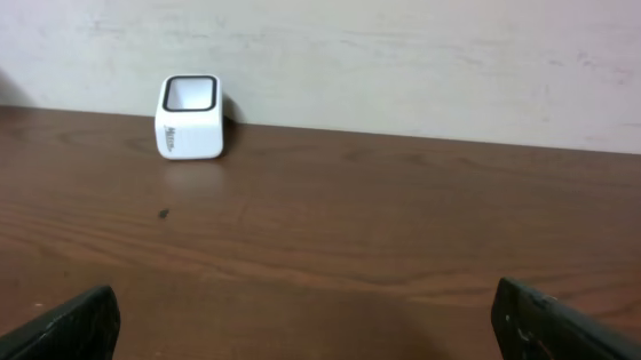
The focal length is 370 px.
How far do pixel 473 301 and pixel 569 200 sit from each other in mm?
237

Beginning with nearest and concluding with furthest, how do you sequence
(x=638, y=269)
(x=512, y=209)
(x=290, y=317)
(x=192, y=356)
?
(x=192, y=356) < (x=290, y=317) < (x=638, y=269) < (x=512, y=209)

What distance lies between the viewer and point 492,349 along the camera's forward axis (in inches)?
10.88

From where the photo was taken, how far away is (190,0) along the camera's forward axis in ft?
1.722

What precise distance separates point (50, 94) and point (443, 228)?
673 mm

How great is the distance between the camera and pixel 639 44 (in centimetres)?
51.1

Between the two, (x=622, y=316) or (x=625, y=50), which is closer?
(x=622, y=316)

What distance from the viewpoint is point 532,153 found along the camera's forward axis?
1.872ft

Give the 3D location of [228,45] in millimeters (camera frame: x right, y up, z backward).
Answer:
(-140, 204, -553)

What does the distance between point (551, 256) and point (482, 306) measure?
113mm

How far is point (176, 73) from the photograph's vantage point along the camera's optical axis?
58.3 cm

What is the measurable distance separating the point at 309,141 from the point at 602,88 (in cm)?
42.1

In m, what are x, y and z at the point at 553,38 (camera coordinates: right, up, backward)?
(0.312, 0.191, -0.514)

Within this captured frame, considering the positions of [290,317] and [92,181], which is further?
[92,181]

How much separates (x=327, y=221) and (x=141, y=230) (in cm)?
19.3

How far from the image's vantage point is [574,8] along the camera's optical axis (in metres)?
0.495

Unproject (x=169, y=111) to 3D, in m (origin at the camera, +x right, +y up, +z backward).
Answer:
(-0.198, 0.090, -0.475)

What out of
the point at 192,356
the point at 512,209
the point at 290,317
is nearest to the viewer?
the point at 192,356

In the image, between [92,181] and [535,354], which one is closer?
[535,354]

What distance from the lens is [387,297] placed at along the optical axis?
31.3 centimetres

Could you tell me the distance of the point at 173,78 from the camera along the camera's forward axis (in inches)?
20.37

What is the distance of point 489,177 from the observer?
0.500 meters

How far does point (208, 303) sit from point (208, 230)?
0.312ft
